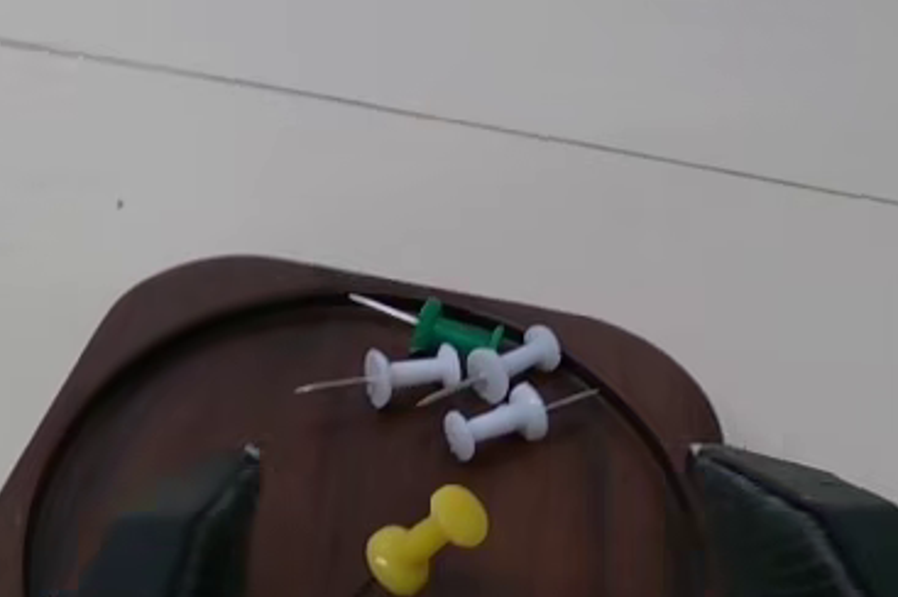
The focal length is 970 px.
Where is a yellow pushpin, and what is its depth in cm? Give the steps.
Location: (400, 551)
Endpoints: (374, 580), (475, 499)
Apparent size = sqrt((475 - 374)^2 + (580 - 499)^2) = 129 px
True size ≈ 1.9 cm
Distance from the camera = focal length * true size / apparent size = 970 * 1.9 / 129 = 14.3 cm
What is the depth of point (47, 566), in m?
0.140
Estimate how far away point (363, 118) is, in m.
0.240
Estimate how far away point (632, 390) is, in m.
0.171
